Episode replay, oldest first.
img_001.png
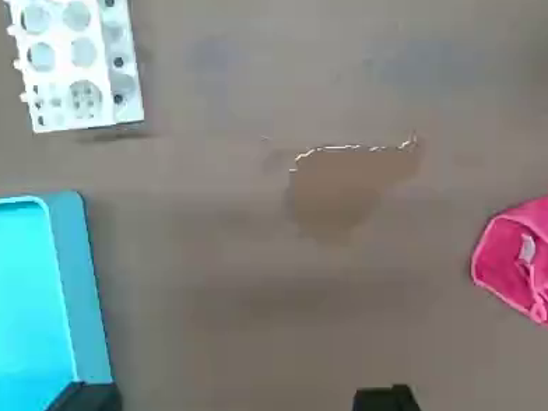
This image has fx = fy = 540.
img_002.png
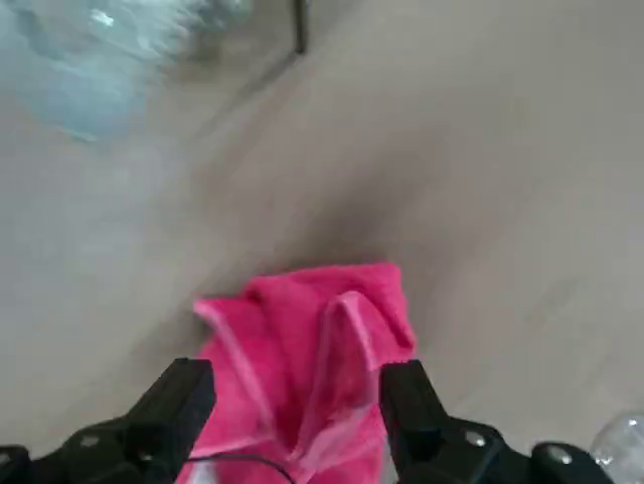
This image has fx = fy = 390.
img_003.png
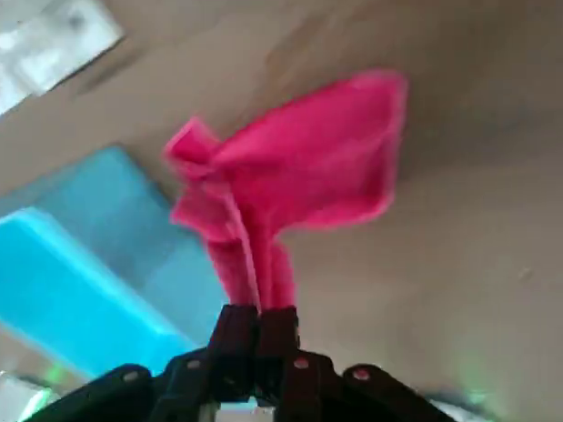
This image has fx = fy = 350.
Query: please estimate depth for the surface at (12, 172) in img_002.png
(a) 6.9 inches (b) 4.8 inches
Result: a
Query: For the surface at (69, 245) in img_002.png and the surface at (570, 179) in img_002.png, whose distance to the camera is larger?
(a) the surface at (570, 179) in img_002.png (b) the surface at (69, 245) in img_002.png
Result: a
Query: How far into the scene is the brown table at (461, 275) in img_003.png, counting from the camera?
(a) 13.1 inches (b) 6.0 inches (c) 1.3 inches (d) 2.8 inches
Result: a
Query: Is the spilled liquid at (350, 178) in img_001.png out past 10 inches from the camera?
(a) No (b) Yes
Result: b
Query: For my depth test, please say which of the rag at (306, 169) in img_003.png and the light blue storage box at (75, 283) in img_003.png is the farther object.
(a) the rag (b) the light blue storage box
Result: b
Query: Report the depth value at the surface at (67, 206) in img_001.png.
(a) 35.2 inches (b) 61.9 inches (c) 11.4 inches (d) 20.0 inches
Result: d
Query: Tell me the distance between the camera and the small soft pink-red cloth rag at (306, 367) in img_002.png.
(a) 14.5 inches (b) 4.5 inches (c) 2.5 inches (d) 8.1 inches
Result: d
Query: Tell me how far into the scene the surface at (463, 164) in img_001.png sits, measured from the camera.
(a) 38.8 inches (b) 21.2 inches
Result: b
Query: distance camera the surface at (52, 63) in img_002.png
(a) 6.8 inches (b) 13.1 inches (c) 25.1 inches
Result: a
